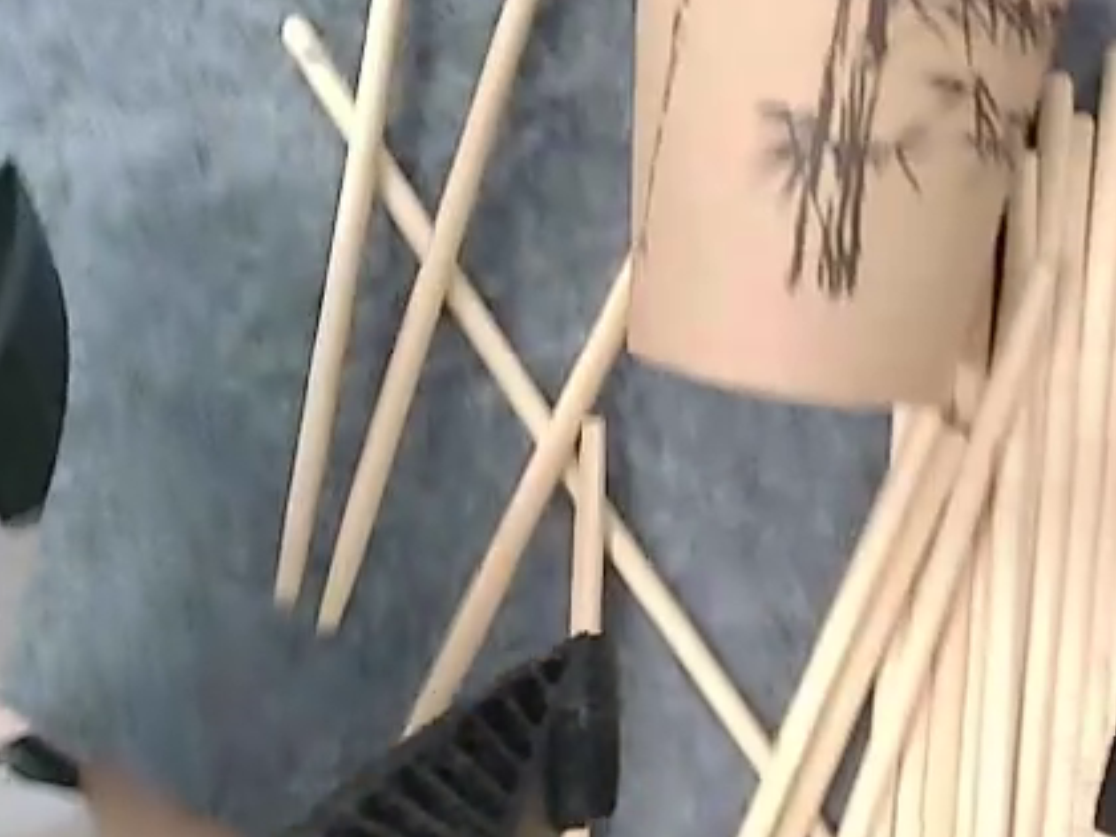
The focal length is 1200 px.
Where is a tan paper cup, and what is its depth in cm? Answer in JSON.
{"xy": [854, 1], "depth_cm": 15.9}
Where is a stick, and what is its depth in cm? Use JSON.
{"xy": [429, 301], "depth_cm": 22.5}
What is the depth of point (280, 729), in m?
0.24
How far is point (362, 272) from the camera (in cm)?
23.3
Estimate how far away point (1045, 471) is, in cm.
22.3
